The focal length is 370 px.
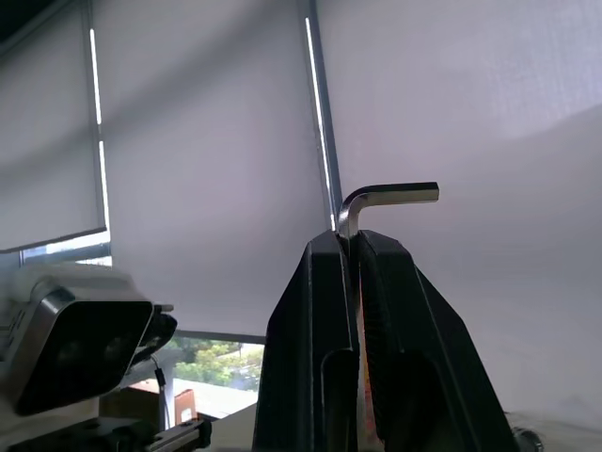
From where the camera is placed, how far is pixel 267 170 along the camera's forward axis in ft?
2.775

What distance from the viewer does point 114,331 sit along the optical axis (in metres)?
0.133

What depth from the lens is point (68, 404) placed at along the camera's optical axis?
0.425ft

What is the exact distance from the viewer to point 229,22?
0.879 m

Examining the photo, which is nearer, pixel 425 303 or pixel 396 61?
pixel 425 303

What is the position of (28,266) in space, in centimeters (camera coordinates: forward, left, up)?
(12.4, 9.2, -1.4)

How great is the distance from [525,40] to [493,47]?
42mm

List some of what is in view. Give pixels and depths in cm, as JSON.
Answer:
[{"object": "key", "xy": [375, 201], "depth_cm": 10.0}]

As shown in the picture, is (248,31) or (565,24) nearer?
(565,24)

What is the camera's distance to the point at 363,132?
0.709 meters

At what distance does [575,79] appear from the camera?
1.637 ft

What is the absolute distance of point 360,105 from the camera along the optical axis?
0.711 metres

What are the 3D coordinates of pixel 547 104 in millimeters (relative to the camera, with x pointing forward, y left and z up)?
(518, -356, 174)

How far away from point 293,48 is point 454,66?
0.358 m

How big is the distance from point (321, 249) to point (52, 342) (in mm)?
95

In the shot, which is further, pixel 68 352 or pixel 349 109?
pixel 349 109

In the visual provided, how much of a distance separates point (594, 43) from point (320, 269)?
0.626m

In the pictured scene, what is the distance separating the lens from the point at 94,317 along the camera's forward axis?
0.406ft
